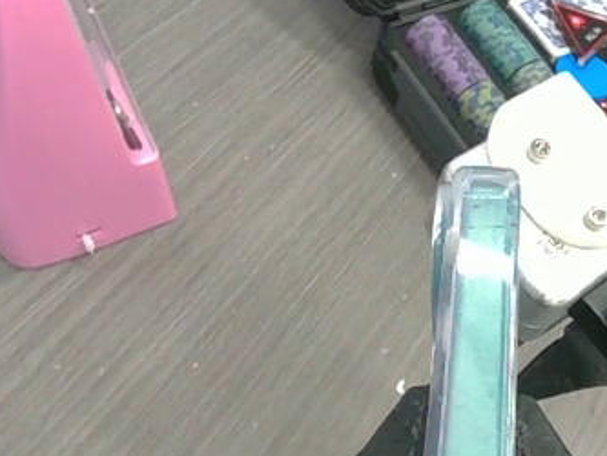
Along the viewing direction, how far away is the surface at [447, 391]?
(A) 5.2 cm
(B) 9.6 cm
(B) 9.6 cm
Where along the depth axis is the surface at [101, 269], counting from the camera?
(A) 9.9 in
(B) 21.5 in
(B) 21.5 in
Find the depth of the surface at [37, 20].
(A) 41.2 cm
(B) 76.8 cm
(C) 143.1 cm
(A) 41.2 cm
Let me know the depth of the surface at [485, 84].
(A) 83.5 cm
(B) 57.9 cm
(B) 57.9 cm
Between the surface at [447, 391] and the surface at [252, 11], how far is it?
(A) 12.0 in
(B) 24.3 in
(B) 24.3 in
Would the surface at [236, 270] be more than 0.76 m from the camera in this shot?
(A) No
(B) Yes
(A) No
